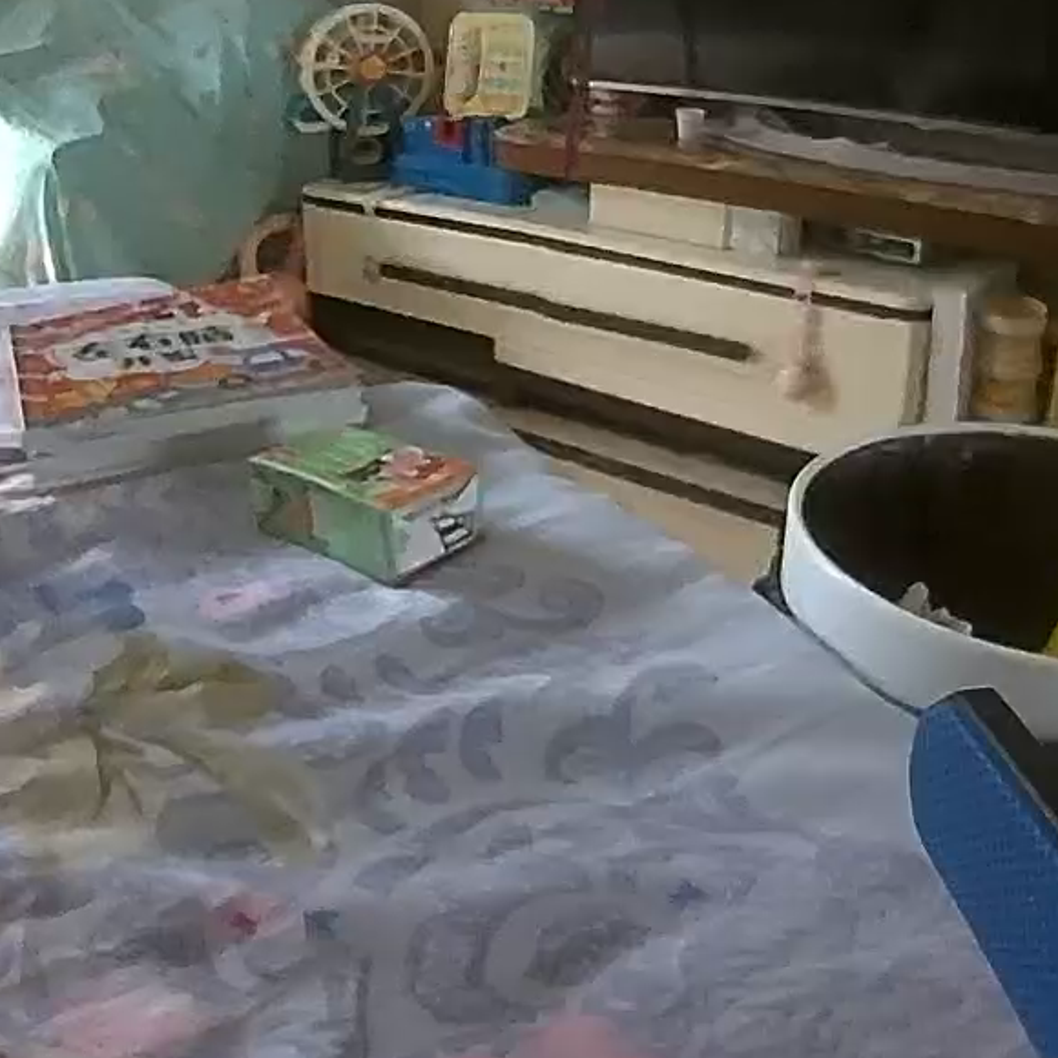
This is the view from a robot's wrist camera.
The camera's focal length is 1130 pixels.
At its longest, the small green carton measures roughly 3.5 inches.
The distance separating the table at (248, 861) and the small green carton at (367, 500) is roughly 6.1 inches.
